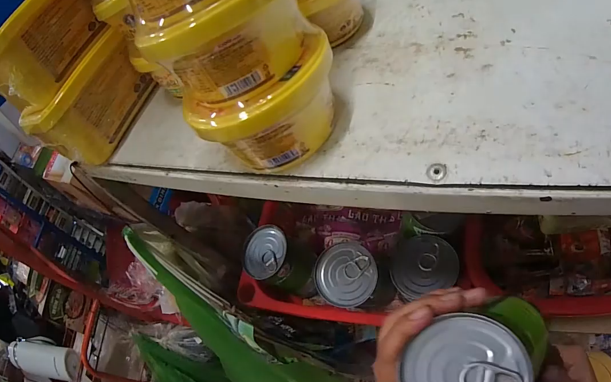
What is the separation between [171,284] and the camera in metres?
0.43

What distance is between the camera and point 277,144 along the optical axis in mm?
155

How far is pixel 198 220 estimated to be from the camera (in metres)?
0.50

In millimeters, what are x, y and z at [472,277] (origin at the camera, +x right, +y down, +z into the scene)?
(171, 96, 338)

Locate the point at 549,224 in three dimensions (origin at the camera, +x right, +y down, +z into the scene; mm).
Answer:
(276, 46, 337)

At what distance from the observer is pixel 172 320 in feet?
2.46

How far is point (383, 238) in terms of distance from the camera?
19.16 inches

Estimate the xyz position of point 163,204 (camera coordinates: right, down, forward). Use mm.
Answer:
(-262, 28, 612)

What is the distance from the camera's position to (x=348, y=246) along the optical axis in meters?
0.40

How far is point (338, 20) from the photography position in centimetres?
20.1

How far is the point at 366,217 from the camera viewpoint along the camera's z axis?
0.54 metres

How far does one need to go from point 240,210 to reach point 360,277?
224 millimetres

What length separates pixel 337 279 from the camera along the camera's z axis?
391 millimetres
